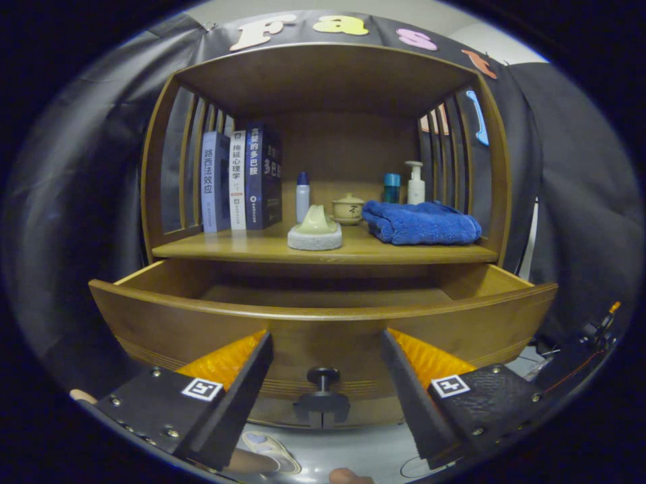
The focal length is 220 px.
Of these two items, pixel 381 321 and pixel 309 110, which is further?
pixel 309 110

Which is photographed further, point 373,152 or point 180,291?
point 373,152

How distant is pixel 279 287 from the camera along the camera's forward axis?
16.82 inches

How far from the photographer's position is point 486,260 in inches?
10.02

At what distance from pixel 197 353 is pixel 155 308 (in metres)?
0.06

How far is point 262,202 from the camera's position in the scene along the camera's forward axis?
1.443 ft

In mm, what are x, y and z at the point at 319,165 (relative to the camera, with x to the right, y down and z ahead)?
(-11, -243, 574)

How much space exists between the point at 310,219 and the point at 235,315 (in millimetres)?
190

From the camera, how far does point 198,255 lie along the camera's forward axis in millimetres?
271

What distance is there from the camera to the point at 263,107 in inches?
18.78

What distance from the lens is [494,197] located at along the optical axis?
254mm

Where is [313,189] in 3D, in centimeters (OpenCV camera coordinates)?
(-2.7, -16.4, 59.0)

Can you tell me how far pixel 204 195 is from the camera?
41.1 cm

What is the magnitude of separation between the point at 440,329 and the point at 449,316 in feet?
0.04

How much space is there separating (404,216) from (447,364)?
25.1cm

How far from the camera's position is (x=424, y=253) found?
0.27 m

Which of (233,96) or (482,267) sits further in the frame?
(233,96)

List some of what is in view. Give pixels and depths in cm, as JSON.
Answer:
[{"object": "white pump bottle", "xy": [416, 182], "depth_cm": 48.4}, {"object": "wooden cabinet", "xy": [324, 168], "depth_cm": 57.5}, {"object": "small lidded ceramic pot", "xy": [348, 209], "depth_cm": 48.0}, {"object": "folded blue towel", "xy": [421, 224], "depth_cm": 29.2}, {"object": "countertop", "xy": [270, 251], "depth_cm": 28.1}, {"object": "round white sponge", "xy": [315, 229], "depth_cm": 28.6}]
